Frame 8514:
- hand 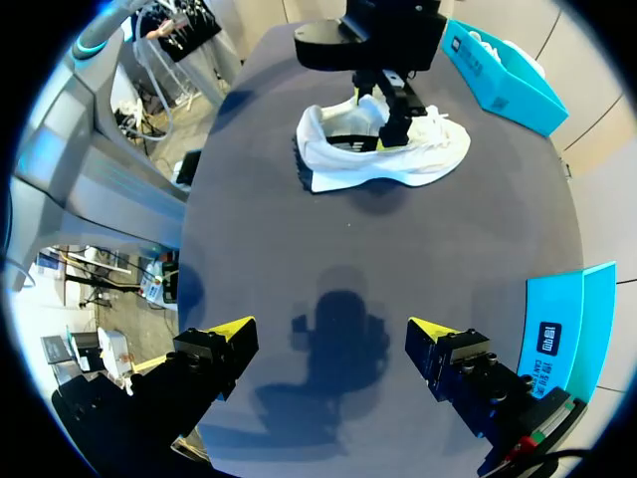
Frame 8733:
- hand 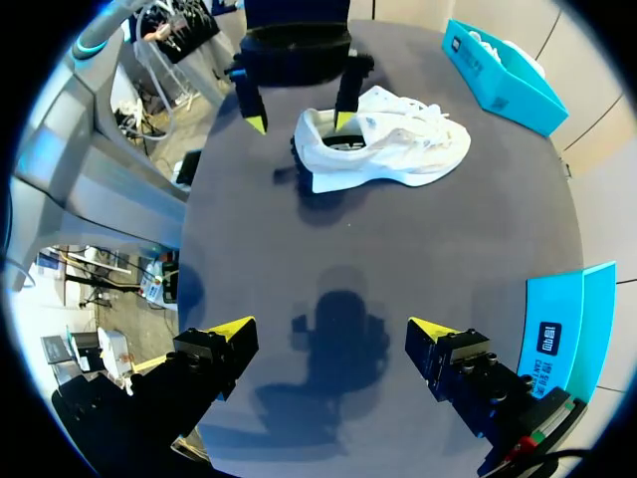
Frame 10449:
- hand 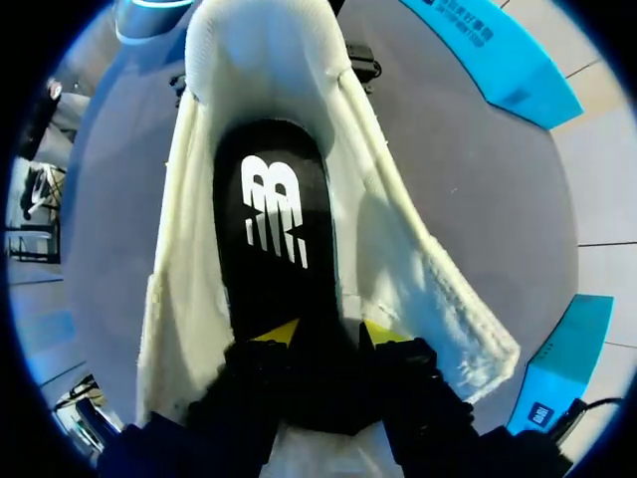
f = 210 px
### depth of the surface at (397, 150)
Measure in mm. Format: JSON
{"result_mm": 155}

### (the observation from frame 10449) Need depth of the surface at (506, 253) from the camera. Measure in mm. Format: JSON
{"result_mm": 171}

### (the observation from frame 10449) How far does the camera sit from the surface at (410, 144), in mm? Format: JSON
{"result_mm": 157}

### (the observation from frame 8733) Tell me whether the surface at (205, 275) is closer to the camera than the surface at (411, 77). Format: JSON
{"result": true}

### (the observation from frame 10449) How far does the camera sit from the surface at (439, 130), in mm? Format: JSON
{"result_mm": 164}

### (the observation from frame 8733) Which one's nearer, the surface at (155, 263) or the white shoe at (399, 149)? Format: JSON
{"result": "white shoe at (399, 149)"}

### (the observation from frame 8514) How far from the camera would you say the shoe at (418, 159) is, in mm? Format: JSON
{"result_mm": 254}

